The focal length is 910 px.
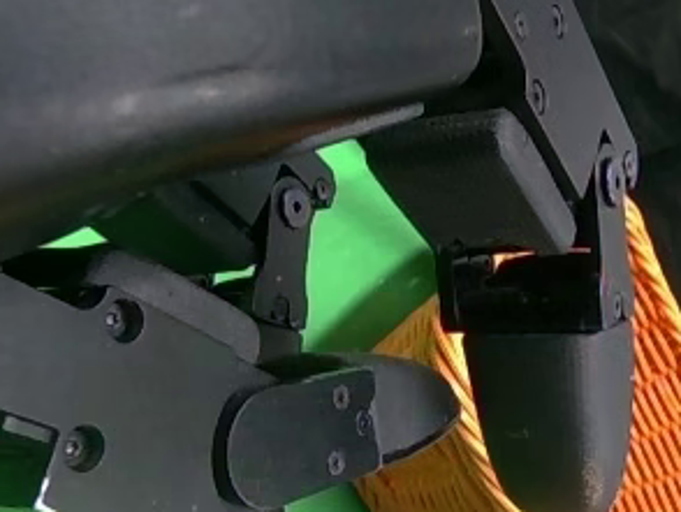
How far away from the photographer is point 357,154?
1.293ft

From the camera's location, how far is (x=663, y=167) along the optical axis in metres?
0.828

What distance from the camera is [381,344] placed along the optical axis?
0.354 metres

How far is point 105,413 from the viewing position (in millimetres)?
90

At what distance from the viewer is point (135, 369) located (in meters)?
0.093

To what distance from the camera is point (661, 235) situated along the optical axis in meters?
0.871

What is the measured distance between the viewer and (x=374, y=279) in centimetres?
37.6

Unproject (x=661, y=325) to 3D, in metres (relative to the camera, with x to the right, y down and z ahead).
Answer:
(0.152, 0.033, 0.417)

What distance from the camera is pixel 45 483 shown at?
0.276 ft

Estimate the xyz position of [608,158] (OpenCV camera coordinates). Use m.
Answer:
(0.043, -0.016, 0.142)

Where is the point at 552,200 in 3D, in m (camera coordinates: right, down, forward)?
(0.031, -0.008, 0.133)

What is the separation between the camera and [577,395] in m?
0.138
